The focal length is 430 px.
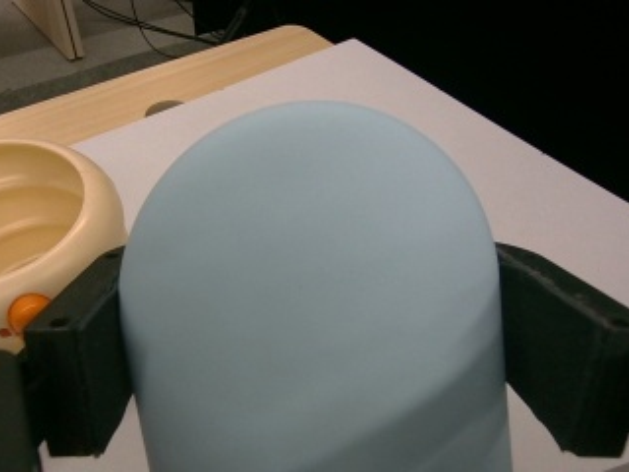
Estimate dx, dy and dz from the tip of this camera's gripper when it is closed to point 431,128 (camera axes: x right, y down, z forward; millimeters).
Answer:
(116, -114, 325)

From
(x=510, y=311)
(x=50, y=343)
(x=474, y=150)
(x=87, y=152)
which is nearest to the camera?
(x=50, y=343)

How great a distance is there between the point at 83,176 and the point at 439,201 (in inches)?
6.60

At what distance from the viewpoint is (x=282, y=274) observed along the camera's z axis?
7.2 cm

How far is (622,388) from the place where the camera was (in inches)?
2.77

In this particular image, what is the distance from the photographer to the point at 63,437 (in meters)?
0.066

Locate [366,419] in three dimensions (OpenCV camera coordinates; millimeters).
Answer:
(9, 31, 73)

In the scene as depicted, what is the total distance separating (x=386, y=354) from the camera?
0.073 m

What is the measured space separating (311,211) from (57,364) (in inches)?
1.88

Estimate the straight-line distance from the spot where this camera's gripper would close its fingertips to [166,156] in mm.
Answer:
281

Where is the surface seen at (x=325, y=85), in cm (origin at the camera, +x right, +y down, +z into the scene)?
(1.1, -15.9, 45.2)

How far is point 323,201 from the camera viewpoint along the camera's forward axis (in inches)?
2.93

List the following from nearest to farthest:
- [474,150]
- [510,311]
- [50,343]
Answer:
[50,343] < [510,311] < [474,150]

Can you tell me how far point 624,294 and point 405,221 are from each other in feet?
1.126

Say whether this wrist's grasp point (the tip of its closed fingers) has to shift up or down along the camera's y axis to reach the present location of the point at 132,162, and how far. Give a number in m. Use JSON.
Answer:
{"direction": "up", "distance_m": 0.068}

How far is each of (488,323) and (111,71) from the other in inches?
70.95

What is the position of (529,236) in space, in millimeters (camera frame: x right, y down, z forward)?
(175, 1, 363)

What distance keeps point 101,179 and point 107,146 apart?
7.20 inches

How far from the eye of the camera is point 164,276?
0.241 ft

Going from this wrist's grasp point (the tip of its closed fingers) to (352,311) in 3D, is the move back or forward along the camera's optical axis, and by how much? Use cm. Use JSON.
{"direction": "back", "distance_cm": 4.0}

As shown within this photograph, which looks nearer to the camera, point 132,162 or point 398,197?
point 398,197

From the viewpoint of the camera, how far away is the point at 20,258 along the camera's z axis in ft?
0.722

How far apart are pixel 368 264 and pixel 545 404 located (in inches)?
1.64

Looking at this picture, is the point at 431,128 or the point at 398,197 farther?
the point at 431,128

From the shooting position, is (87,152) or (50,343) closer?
(50,343)

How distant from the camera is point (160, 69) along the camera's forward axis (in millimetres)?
463

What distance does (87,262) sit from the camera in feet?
0.543
